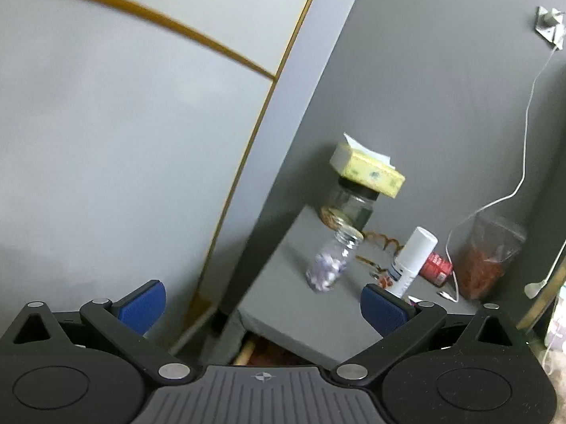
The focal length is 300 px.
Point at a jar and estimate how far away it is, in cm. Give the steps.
Pixel: (332, 259)
Endpoints: (312, 288), (354, 228)
Size in the image = sqrt((354 - 312)^2 + (288 - 228)^2) = 73 px
True size ≈ 9.2 cm
Depth = focal length * true size / size in the image = 300 * 9.2 / 73 = 37.8 cm
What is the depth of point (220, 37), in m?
0.26
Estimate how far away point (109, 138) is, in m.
0.20
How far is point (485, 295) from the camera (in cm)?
54.5
